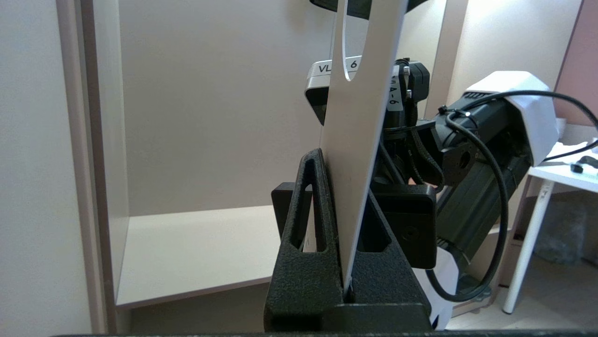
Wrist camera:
> Say the depth of the shelf near x=196, y=247. Report lengths in cm. Answer in a sentence.
The shelf near x=196, y=247 has a depth from the camera of 90.5 centimetres.
> Can you tell how far the white table is from the camera? Report lengths in cm. Answer in a sentence.
As far as I can tell, the white table is 102.4 centimetres from the camera.
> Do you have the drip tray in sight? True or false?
False.
